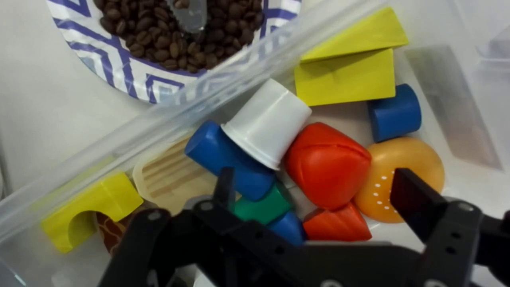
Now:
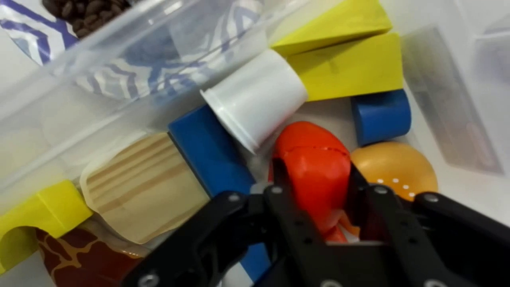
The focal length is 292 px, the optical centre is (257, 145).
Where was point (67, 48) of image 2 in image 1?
[123, 63]
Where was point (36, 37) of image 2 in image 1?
[99, 55]
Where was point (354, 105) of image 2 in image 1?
[370, 106]
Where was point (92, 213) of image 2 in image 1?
[143, 200]
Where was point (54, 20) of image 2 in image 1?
[110, 37]
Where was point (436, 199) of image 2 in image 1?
on the gripper
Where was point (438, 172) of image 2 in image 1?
[446, 164]
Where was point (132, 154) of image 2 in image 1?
[177, 150]
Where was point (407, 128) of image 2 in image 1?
[418, 125]
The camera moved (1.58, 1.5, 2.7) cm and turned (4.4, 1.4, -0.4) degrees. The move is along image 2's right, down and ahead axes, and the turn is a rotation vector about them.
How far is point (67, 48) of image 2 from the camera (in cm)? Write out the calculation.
In image 1: (123, 63)
Lens distortion: small
With the camera's turn undone = (123, 63) rotated by (-4.4, -1.4, 0.4) degrees = (117, 85)
Shift in x = 117 − 67 = 50 px
Pixels from centre = 117 − 257 = -140 px
Depth = (focal length × move right − pixels from centre × move ahead) ÷ shift = (292 × 1.58 − (-140) × 2.7) ÷ 50 = (461.36 − (-378)) ÷ 50 = 839.36 ÷ 50 = 16.8 cm
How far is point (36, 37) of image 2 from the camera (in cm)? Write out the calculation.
In image 1: (99, 55)
Lens distortion: small
With the camera's turn undone = (99, 55) rotated by (-4.4, -1.4, 0.4) degrees = (94, 77)
Shift in x = 94 − 36 = 58 px
Pixels from centre = 94 − 257 = -163 px
Depth = (focal length × move right − pixels from centre × move ahead) ÷ shift = (292 × 1.58 − (-163) × 2.7) ÷ 58 = (461.36 − (-440.1)) ÷ 58 = 901.46 ÷ 58 = 15.5 cm
